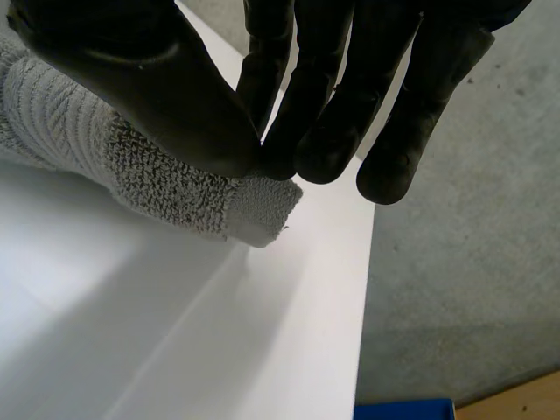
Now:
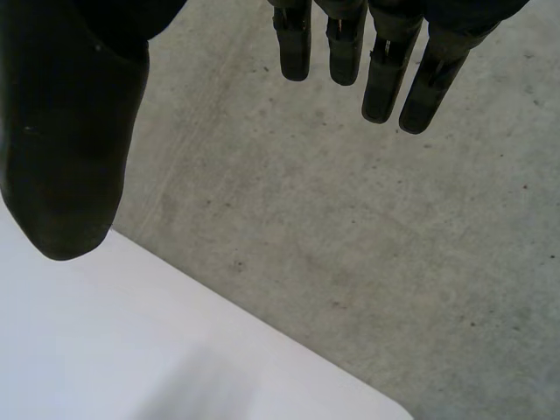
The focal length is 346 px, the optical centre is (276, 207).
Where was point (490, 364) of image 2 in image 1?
[474, 132]
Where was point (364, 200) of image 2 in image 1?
out of view
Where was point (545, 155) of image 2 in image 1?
out of view
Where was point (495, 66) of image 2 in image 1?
out of view
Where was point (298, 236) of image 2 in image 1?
out of view
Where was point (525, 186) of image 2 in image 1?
out of view
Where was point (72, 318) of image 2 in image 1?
out of view
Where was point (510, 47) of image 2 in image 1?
out of view
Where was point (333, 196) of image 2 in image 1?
out of view
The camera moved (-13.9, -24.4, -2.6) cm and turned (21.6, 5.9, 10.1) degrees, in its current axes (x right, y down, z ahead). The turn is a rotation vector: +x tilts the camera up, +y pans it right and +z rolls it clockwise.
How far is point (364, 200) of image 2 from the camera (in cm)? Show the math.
Same point in image 1: out of view, so can't triangulate
Depth by eye ≈ 63.5 cm
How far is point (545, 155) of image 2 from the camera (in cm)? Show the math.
Same point in image 1: out of view, so can't triangulate
Depth by eye ≈ 58.5 cm
